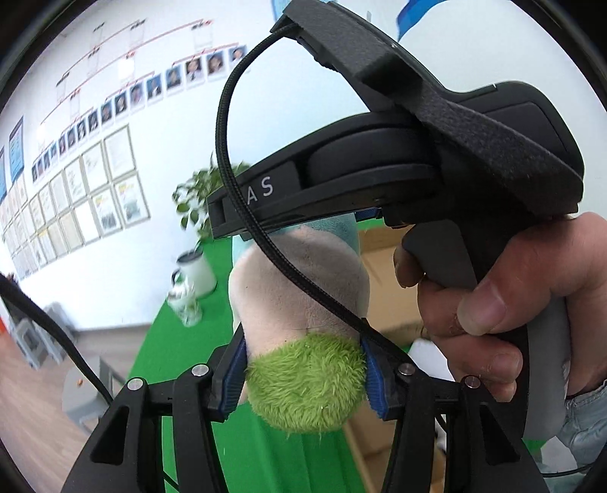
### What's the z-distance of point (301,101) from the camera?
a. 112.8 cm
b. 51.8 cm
a. 112.8 cm

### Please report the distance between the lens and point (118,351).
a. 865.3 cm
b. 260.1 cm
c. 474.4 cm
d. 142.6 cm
d. 142.6 cm

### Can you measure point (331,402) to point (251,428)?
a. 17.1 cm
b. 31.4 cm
b. 31.4 cm

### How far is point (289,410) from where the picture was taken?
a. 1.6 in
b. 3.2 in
b. 3.2 in

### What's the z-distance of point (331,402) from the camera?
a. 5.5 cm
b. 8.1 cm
b. 8.1 cm

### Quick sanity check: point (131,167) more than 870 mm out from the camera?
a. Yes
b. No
a. Yes

